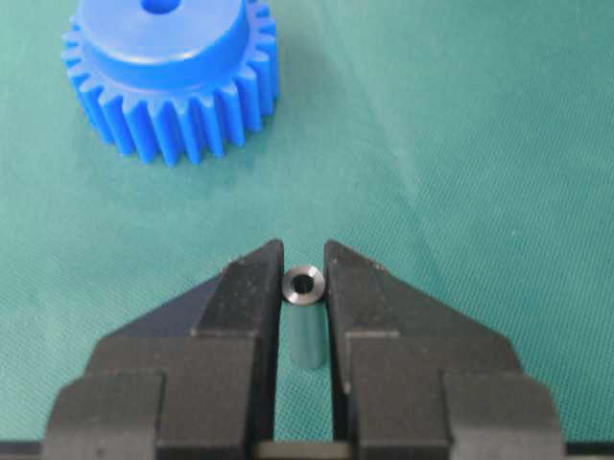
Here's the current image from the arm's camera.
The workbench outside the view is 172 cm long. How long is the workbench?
172 cm
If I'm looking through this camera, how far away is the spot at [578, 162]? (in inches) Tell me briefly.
9.2in or so.
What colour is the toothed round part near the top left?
Bright blue
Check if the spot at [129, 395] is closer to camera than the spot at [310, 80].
Yes.
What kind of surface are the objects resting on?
They are on a plain green surface that looks like a mat or cloth.
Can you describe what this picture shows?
Two dark gripper fingers are around a small, pale, rod-shaped piece on a green surface, with a blue gear-like part at the top left.
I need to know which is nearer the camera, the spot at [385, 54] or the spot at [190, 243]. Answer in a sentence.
Pretty sure it's the spot at [190, 243].
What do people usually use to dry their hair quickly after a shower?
A hair dryer
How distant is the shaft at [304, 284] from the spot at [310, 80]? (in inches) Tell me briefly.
Somewhere around 5.2in.
